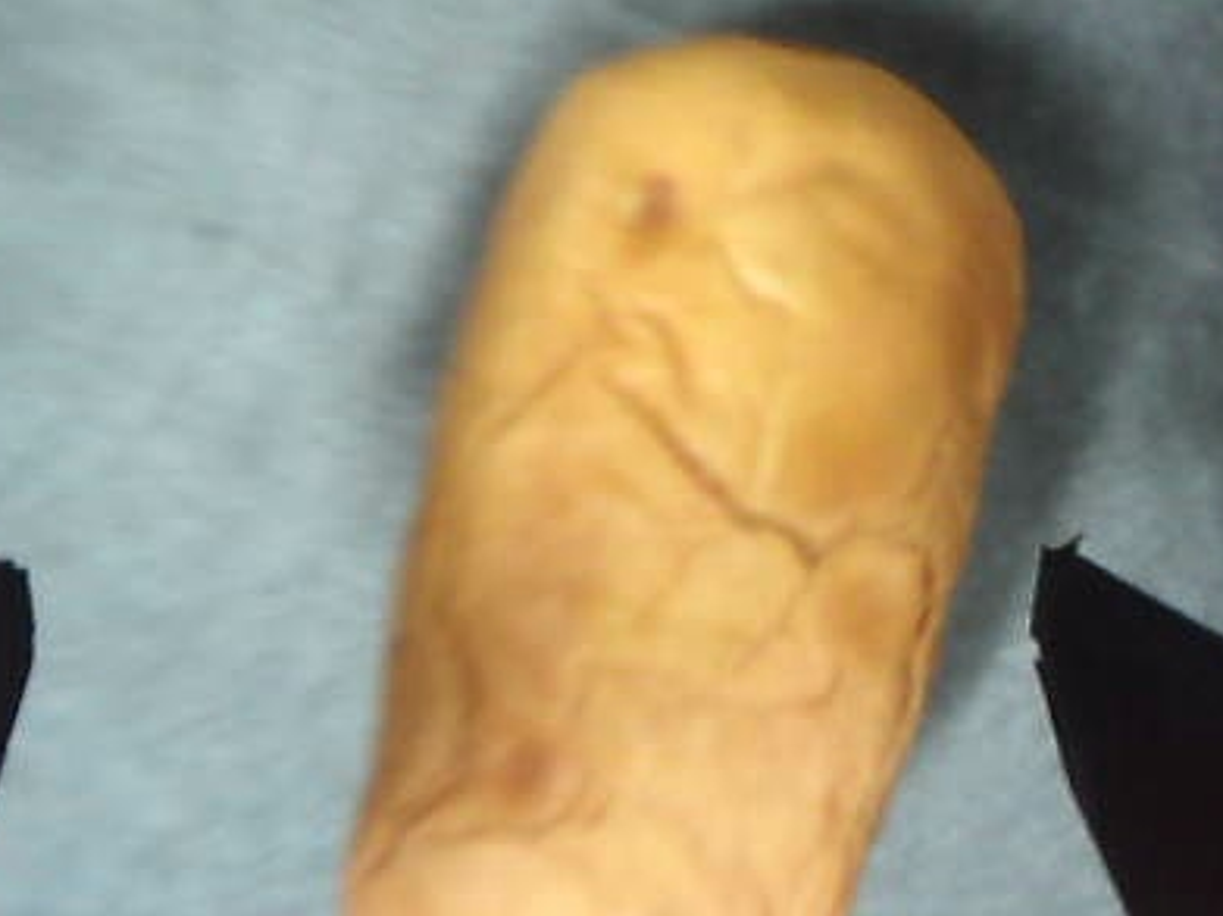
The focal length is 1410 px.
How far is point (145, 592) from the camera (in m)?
0.178
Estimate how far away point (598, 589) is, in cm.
11.3
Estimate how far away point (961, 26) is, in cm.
14.8
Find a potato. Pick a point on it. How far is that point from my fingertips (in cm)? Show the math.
Where the fingertips would meet: pixel (543, 602), depth ≈ 12.3 cm
Potato: pixel (727, 386), depth ≈ 11.1 cm
Ahead = object depth - fingertip depth = 11.1 - 12.3 = -1.2 cm
Right of the fingertips ≈ 1.4 cm
Down from the fingertips ≈ -2.0 cm
Total distance = sqrt(ahead^2 + right^2 + down^2) = sqrt((-1.2)^2 + 1.4^2 + (-2.0)^2) = 2.7 cm
